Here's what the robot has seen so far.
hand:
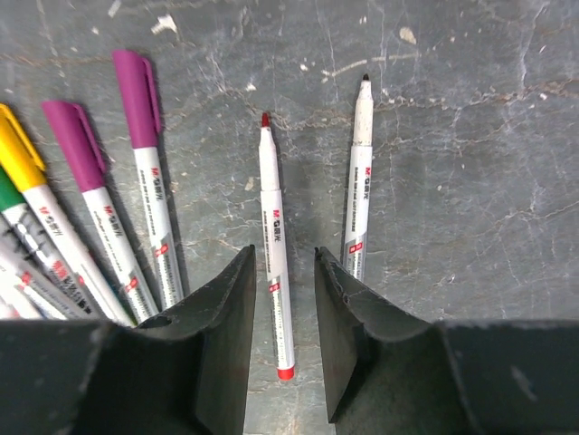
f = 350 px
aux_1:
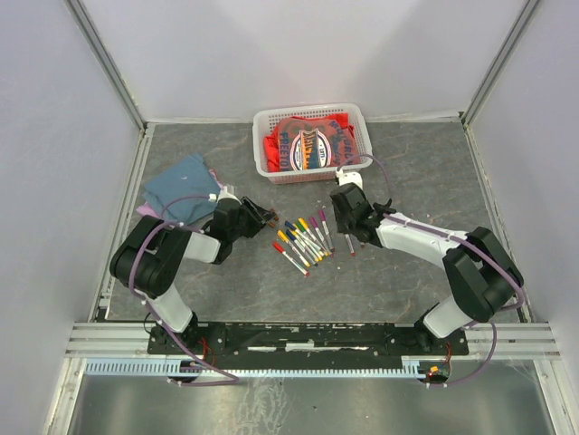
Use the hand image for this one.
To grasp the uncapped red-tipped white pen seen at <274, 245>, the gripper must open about 1.0 cm.
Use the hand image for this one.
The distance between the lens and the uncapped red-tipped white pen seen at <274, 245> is 16.9 cm.
